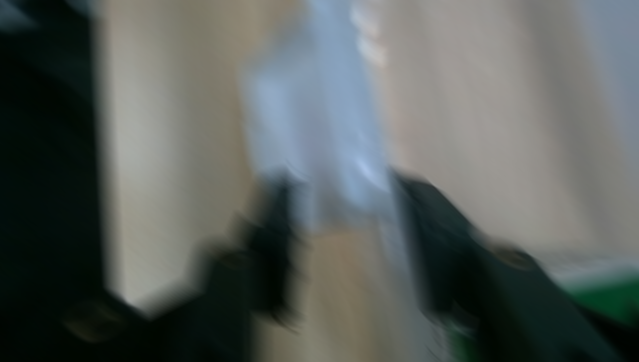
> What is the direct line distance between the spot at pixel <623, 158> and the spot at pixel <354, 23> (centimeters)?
19.9
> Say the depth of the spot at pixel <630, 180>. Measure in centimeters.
18.3
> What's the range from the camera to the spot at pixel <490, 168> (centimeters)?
18.3
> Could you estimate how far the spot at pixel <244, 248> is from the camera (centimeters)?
7.1
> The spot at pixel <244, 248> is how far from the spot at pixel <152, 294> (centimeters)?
13.0
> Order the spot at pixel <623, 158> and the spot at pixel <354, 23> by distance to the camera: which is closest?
spot at pixel <354, 23>
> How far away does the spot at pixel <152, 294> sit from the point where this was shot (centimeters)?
17.0
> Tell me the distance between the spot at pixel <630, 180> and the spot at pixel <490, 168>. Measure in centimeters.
7.9
